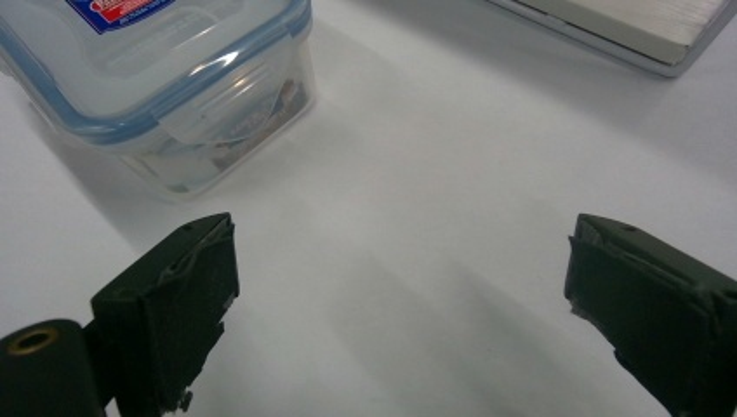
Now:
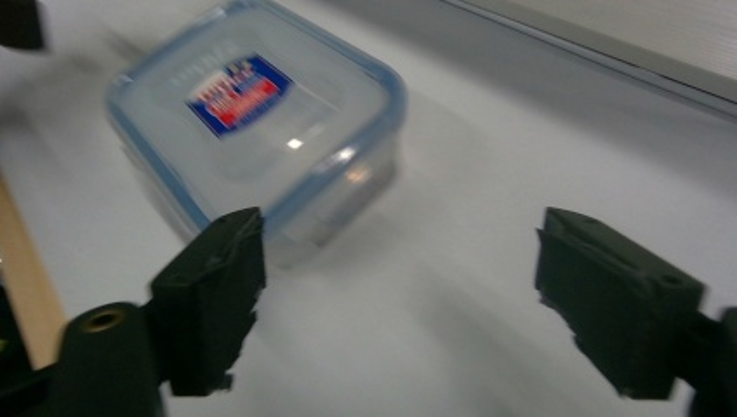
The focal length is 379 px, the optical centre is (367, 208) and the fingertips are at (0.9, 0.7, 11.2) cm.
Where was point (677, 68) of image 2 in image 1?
[584, 16]
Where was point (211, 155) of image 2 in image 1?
[86, 47]
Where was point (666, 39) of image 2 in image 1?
out of view
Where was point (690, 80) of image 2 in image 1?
[591, 27]
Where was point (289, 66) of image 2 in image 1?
out of view
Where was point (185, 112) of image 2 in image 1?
[62, 7]
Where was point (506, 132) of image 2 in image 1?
[420, 67]
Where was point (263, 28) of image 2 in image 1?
out of view
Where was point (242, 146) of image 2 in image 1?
[123, 42]
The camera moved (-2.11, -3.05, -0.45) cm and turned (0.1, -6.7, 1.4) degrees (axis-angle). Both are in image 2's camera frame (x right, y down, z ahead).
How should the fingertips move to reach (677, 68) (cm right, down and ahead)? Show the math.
Match in image 1: (584, 16)
Lens distortion: small
Corrected for the turn = (584, 16) rotated by (-0.1, 6.7, -1.4) degrees = (642, -4)
Disparity in y = -4 − 68 = -72 px
Pixels from centre = -4 − 208 = -212 px
Depth = (focal length × move down − pixels from centre × move ahead) ÷ disparity = (379 × (-3.05) − (-212) × (-0.45)) ÷ (-72) = (-1155.95 − 95.4) ÷ (-72) = -1251.35 ÷ (-72) = 17.4 cm
Right of the camera = (x − centre x) × depth ÷ focal length = (677 − 367) × 17.4 ÷ 379 = 14.2 cm
Down from the camera = (y − centre y) × depth ÷ focal length = (68 − 208) × 17.4 ÷ 379 = -6.4 cm
Offset = (right, down, depth) − fingertips = (14.2, -6.4, 17.4) − (0.9, 0.7, 11.2) = (13.3, -7.1, 6.2) cm
Between the fingers? no
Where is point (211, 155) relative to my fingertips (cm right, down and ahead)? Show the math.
Match in image 1: (86, 47)
Lens distortion: small
Corrected for the turn = (86, 47) rotated by (-0.1, 6.7, -1.4) degrees = (146, 66)
Disparity in y = 66 − 155 = -89 px
Pixels from centre = 66 − 208 = -142 px
Depth = (focal length × move down − pixels from centre × move ahead) ÷ disparity = (379 × (-3.05) − (-142) × (-0.45)) ÷ (-89) = (-1155.95 − 63.9) ÷ (-89) = -1219.85 ÷ (-89) = 13.7 cm
Right of the camera = (x − centre x) × depth ÷ focal length = (211 − 367) × 13.7 ÷ 379 = -5.6 cm
Down from the camera = (y − centre y) × depth ÷ focal length = (155 − 208) × 13.7 ÷ 379 = -1.9 cm
Offset = (right, down, depth) − fingertips = (-5.6, -1.9, 13.7) − (0.9, 0.7, 11.2) = (-6.5, -2.6, 2.5) cm
Between the fingers? no
